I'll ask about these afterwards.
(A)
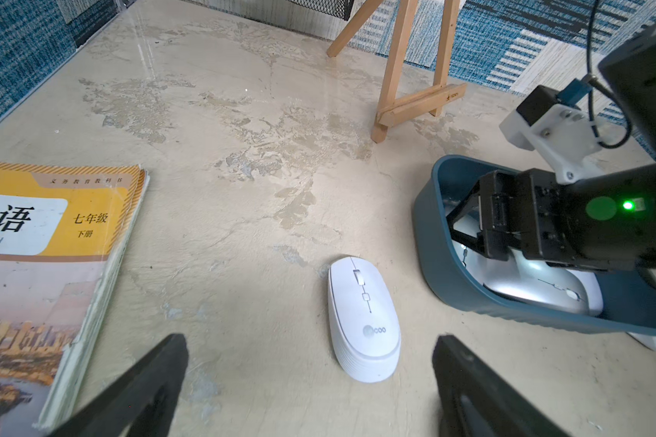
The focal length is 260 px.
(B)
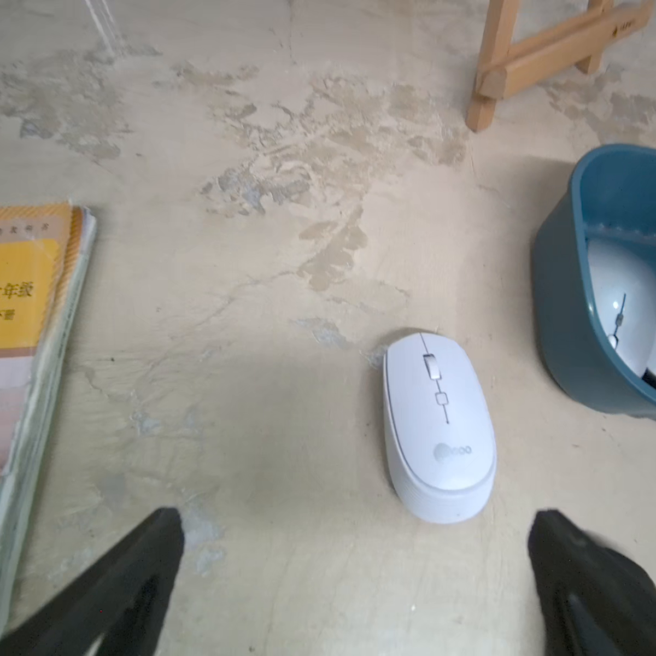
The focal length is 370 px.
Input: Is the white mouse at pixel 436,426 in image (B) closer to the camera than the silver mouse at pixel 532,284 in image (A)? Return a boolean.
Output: true
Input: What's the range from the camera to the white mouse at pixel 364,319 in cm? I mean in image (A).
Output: about 21.2 cm
